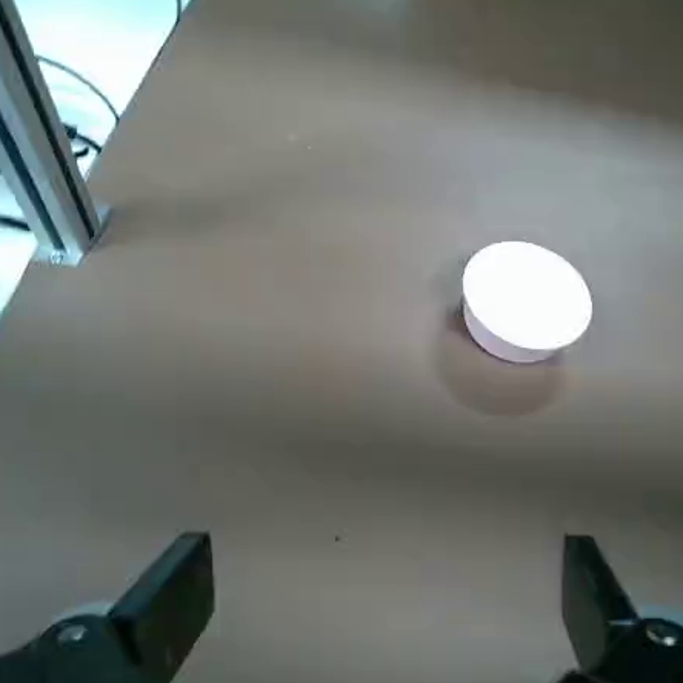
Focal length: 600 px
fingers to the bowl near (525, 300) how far About 40.6 cm straight-line.
